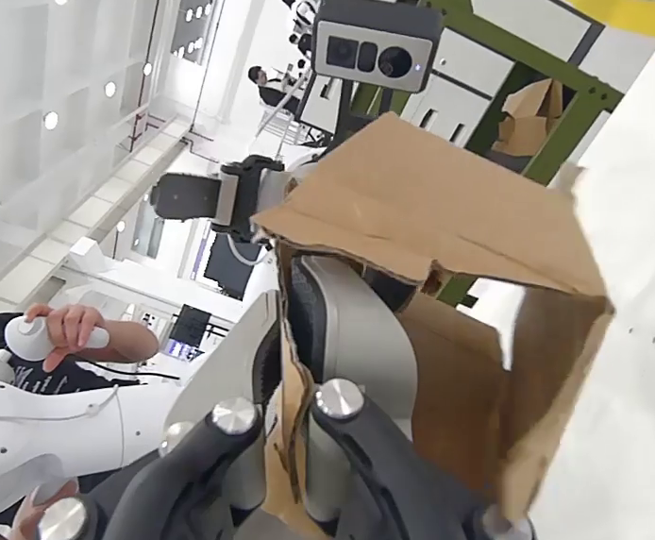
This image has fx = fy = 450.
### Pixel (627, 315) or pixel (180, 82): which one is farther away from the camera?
Measured from the camera, the farther of pixel (627, 315) and pixel (180, 82) is pixel (180, 82).

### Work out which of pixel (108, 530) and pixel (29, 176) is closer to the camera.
From the camera's viewpoint, the closer of pixel (108, 530) and pixel (29, 176) is pixel (108, 530).

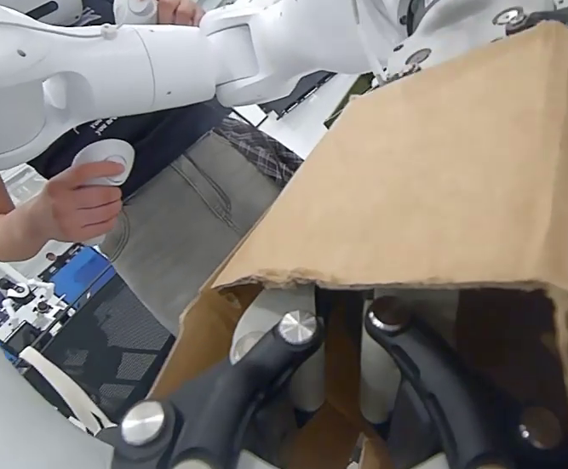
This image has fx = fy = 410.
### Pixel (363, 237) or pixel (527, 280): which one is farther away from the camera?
Measured from the camera, the farther of pixel (363, 237) and pixel (527, 280) is pixel (363, 237).

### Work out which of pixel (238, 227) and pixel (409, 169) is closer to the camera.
From the camera's viewpoint, the closer of pixel (238, 227) and pixel (409, 169) is pixel (409, 169).

